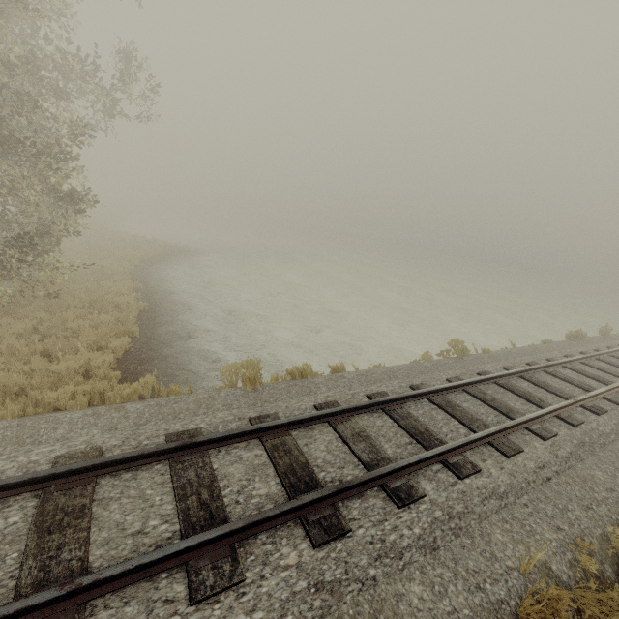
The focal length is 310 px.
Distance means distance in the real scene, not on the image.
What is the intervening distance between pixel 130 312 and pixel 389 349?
9.94 metres

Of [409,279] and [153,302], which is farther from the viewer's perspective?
[409,279]

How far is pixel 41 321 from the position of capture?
31.2ft

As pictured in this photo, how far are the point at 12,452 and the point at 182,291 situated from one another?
11331mm

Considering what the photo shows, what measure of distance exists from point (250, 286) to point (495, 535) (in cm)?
1606

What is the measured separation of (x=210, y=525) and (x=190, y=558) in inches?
16.0

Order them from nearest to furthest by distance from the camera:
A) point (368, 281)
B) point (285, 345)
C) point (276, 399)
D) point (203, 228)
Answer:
point (276, 399)
point (285, 345)
point (368, 281)
point (203, 228)

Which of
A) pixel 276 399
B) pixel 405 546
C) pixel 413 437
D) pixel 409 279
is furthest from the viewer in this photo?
pixel 409 279

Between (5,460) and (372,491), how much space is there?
515 cm

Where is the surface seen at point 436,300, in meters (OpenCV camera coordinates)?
(10.18, -0.74, 24.78)

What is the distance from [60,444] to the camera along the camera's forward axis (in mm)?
4656

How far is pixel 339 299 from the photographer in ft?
64.1

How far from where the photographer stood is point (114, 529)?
11.8 ft

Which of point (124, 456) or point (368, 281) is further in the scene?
point (368, 281)

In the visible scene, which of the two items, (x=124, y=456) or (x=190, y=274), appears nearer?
(x=124, y=456)

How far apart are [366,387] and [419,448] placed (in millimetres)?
2149

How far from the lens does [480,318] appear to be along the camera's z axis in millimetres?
21156

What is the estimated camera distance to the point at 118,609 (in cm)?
291

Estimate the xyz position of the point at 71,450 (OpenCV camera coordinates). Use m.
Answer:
(-3.49, 2.06, 4.53)

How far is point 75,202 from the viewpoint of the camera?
9.68 m
